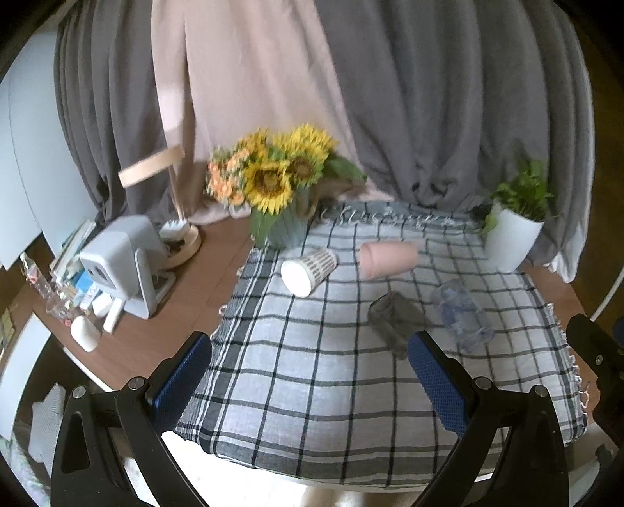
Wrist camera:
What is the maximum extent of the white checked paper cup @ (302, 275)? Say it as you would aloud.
Eleven centimetres
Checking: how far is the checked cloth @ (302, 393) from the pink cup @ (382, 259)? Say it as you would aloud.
Twenty-seven centimetres
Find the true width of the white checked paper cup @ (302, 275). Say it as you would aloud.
Six centimetres
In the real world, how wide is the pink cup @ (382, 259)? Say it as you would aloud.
Seven centimetres
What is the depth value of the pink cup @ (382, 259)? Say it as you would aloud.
Forty-two centimetres
